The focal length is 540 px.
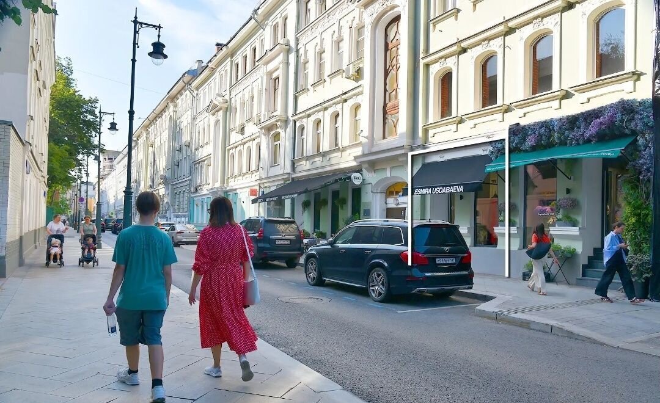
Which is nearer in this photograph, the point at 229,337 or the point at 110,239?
the point at 229,337

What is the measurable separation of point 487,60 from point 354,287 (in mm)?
8632

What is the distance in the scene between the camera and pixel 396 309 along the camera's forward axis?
10.2 meters

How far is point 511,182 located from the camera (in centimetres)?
1582

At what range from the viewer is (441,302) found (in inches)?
443

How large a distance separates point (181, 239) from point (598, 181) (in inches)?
1067

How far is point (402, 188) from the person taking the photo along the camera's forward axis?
2086cm

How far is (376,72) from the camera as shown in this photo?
21.6 m

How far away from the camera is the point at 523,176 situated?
50.5ft

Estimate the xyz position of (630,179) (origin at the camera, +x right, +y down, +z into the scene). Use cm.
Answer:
(650, -47, 1159)

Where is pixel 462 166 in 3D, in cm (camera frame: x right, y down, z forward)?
(396, -105, 1595)

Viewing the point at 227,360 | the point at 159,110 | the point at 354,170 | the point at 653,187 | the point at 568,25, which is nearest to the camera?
the point at 227,360

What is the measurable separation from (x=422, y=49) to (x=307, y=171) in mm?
10095

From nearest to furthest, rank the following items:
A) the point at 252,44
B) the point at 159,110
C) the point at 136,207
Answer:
the point at 136,207 < the point at 252,44 < the point at 159,110

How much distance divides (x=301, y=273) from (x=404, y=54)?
8.81 metres

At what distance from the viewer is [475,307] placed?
10.7 meters

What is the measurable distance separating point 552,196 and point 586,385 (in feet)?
32.9

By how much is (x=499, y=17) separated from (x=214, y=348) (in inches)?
560

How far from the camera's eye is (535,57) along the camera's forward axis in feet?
50.0

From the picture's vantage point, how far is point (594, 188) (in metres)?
13.3

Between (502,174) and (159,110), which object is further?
(159,110)

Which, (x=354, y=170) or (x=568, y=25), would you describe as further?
(x=354, y=170)

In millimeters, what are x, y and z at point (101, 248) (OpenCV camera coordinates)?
(-11985, 2487, 28109)
